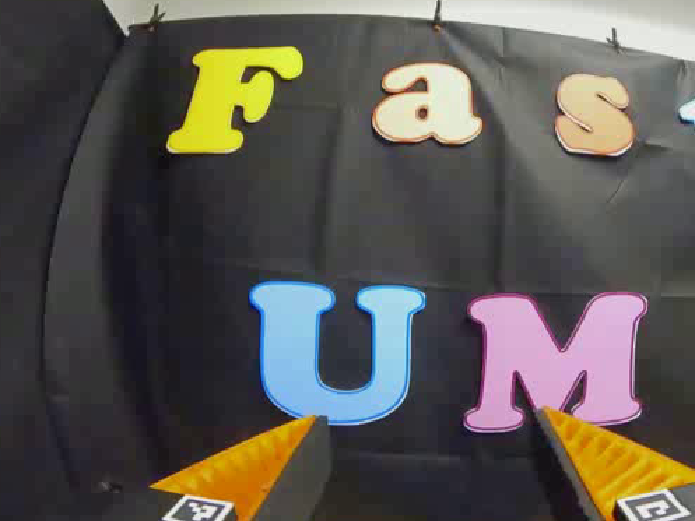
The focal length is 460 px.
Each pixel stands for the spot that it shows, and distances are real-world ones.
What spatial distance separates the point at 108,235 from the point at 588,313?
0.998 meters

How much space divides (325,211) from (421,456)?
0.567 metres

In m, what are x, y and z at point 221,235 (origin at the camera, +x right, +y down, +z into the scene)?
(-0.253, -0.053, 0.869)

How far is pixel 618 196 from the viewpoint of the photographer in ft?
2.558

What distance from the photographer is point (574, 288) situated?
768 mm

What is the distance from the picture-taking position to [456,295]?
801 mm

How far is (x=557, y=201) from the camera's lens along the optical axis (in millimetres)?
789

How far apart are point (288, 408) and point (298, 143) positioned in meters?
0.595

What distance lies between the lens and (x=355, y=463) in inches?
31.43

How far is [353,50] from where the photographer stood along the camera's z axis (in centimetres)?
89.5

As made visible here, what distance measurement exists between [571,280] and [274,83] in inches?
30.61

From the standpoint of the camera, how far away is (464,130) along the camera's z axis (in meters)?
0.838

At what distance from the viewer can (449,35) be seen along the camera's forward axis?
88.3cm

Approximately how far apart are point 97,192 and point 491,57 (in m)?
0.941

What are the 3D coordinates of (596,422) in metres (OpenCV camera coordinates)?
(0.471, 0.380, 0.732)

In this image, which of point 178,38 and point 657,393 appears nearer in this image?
point 657,393

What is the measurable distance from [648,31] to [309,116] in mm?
1329

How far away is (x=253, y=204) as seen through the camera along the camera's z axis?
86.7 cm

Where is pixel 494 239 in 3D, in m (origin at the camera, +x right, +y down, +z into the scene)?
(0.273, -0.043, 0.800)
